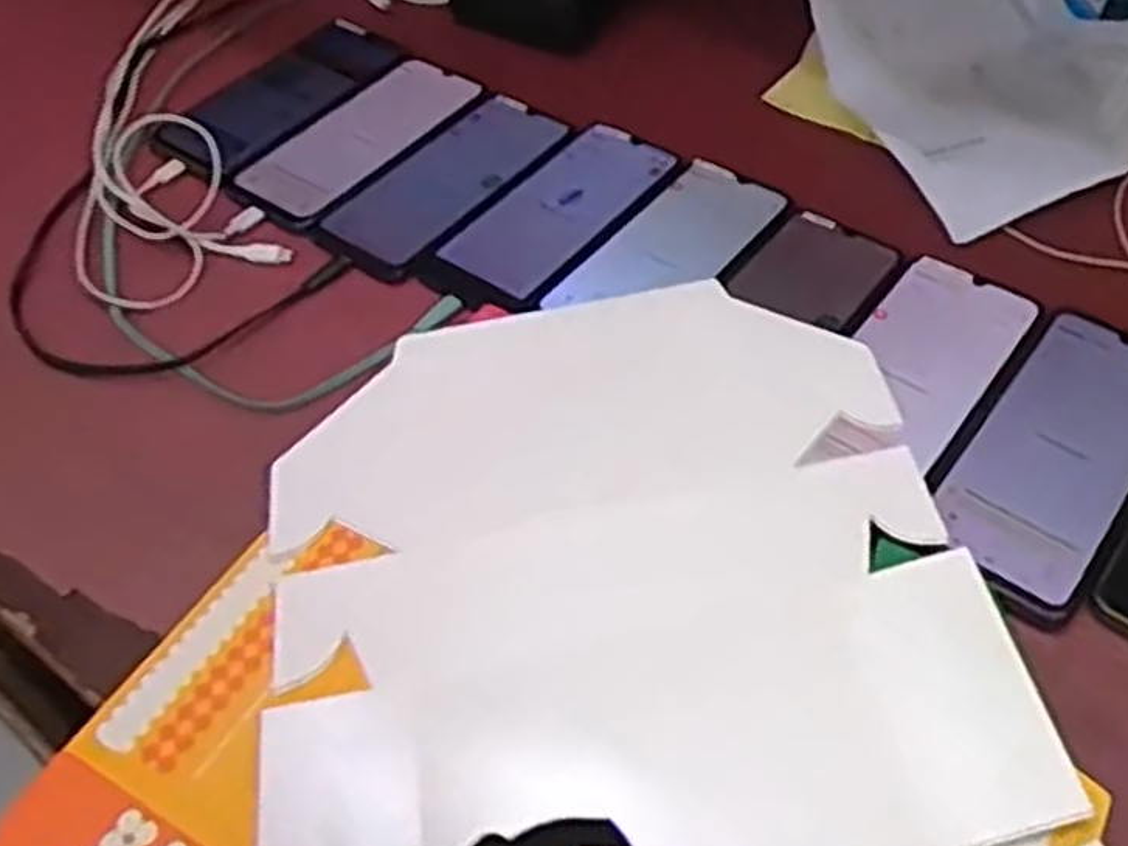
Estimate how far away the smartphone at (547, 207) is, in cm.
68.0
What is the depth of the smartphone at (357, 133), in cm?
74.6
